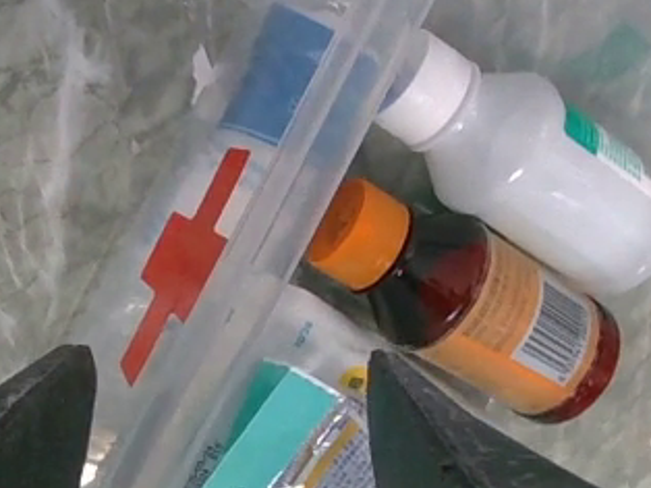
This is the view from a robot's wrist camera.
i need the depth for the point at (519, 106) approximately 23.0 cm
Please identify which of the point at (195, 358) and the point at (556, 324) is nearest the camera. the point at (195, 358)
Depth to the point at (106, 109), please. approximately 22.7 cm
